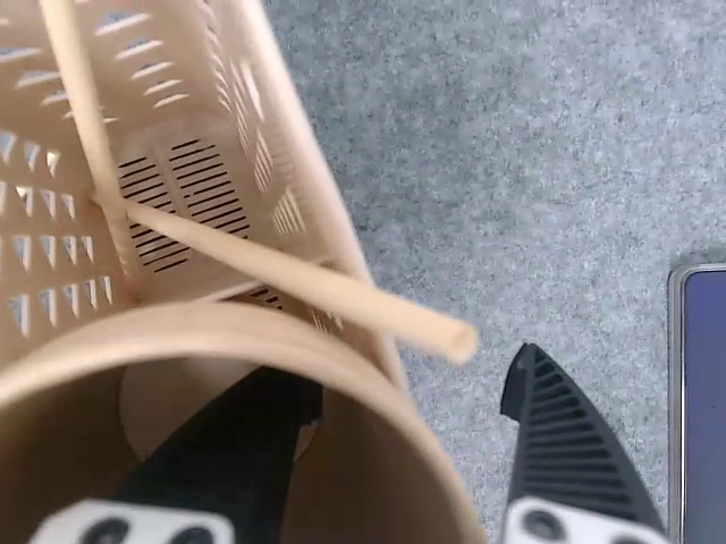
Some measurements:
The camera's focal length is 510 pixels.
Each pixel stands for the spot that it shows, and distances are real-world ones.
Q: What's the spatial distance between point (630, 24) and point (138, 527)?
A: 0.275 metres
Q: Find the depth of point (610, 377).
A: 0.259 metres
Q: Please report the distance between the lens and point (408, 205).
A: 0.241 metres
